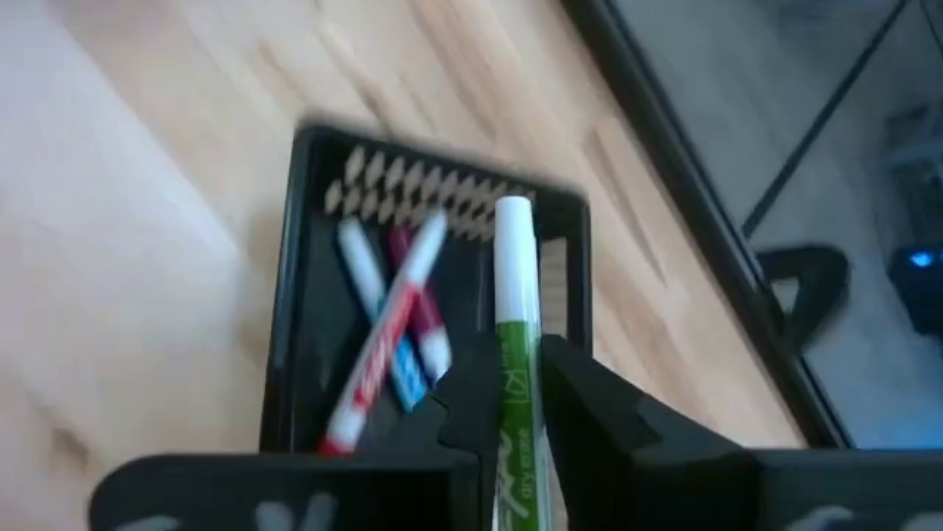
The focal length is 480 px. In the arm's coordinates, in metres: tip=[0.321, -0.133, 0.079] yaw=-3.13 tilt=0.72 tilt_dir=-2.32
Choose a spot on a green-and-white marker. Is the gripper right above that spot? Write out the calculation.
Green-and-white marker: pixel (512, 317)
Where the gripper would land: (403, 343)
Gap right in the picture: about -0.006 m (as if seen from straight overhead; perspective puts the point's pixel right of the landing spot)
Gap up in the picture: about 0.007 m
Picture right, in the arm's axes = (cos(yaw), sin(yaw)) = (cos(-3.13), sin(-3.13)) = (-1.000, -0.012)
Picture up, in the arm's axes = (-sin(yaw), cos(yaw)) = (0.012, -1.000)
Move = gap right * picture right + gap up * picture up = -0.006 * (-1.000, -0.012) + 0.007 * (0.012, -1.000) = (0.006, -0.007) m
Target = tip + move = (0.321, -0.133) + (0.006, -0.007) = (0.327, -0.140) m
Distance to move = sqrt(0.006^2 + (-0.007)^2) = 0.009 m
Lined up (within 0.02 m)? 0.009 < 0.02, so yes
